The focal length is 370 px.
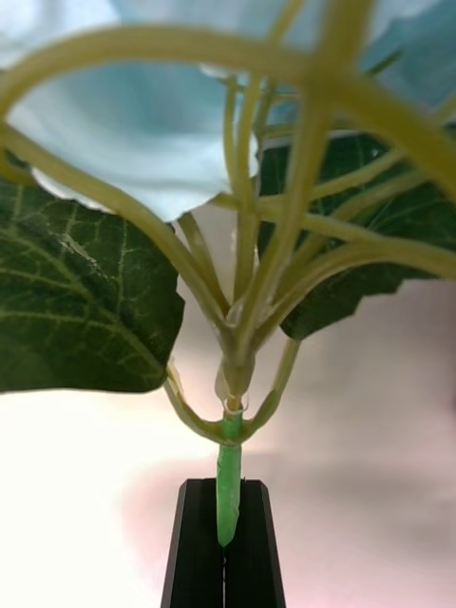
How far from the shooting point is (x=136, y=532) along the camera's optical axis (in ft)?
0.438

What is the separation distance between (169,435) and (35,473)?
50mm

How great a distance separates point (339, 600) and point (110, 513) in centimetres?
9.4

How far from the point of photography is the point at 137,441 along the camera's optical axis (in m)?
0.121

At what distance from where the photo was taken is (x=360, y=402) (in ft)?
0.372

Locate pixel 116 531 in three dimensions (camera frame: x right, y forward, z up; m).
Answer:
(-0.040, 0.134, -0.083)

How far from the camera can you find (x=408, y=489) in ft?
0.405

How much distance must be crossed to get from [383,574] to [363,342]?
9.6 centimetres

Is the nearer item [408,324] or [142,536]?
[408,324]

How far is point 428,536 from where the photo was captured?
130 millimetres

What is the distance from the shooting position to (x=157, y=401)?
0.116 m

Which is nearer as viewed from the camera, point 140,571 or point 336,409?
point 336,409

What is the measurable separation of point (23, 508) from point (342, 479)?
11.2 centimetres

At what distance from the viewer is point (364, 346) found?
0.352 ft

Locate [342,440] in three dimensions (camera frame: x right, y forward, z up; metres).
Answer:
(0.037, 0.118, -0.043)

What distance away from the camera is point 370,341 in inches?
4.21

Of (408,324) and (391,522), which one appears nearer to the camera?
(408,324)

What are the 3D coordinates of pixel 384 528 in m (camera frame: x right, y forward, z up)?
(0.055, 0.129, -0.079)

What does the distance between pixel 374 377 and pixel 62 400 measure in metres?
0.097

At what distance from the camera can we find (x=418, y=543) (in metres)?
0.131

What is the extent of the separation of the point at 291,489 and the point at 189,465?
0.115ft
